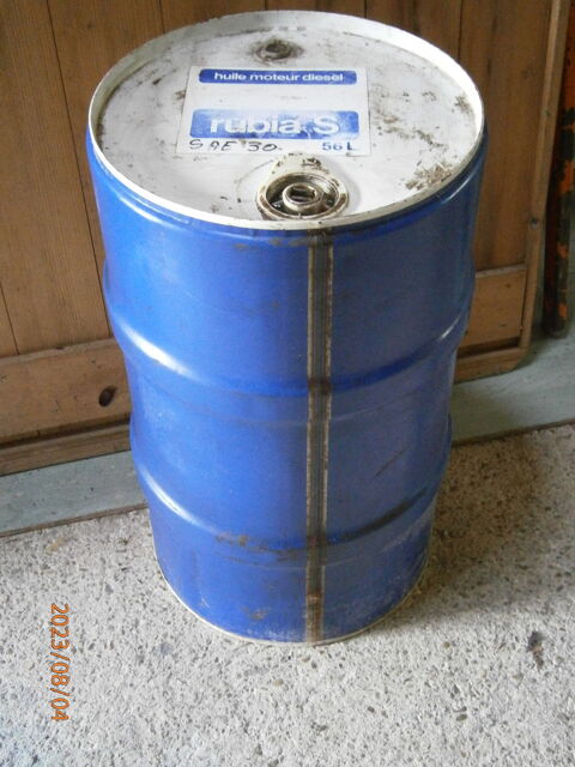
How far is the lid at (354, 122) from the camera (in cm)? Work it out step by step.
Edges: (86, 119), (483, 119)
Actual span ≈ 37.8 cm
Apparent span = 483 - 86 = 397 px
Focal length ≈ 1040 px
Depth = focal length × actual span / apparent span = 1040 × 37.8 / 397 = 99.0 cm
